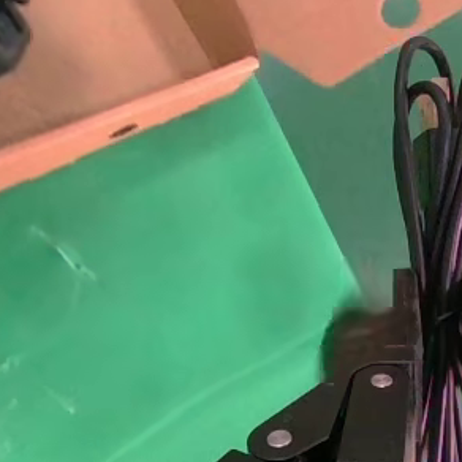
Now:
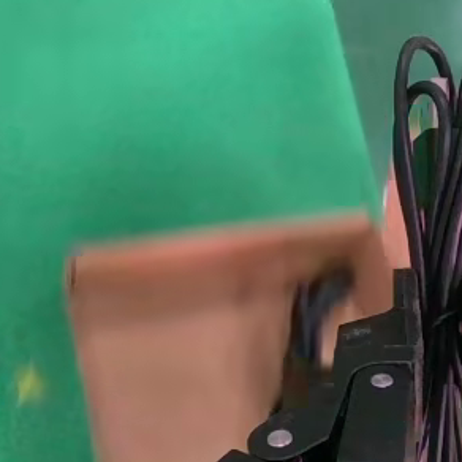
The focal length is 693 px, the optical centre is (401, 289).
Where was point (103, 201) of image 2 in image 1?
out of view
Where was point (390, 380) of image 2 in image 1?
on the gripper
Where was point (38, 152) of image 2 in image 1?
out of view
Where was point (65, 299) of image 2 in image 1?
out of view
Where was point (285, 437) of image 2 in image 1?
on the gripper
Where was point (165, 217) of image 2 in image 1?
out of view
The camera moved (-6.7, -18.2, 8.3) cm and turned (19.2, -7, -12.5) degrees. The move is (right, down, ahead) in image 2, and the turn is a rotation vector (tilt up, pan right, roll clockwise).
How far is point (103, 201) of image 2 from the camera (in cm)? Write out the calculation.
Match in image 1: out of view, so can't triangulate
Estimated depth ≈ 41.7 cm
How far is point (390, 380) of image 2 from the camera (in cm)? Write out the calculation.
Match in image 1: it moves with the camera, so can't triangulate
Estimated depth ≈ 11.3 cm
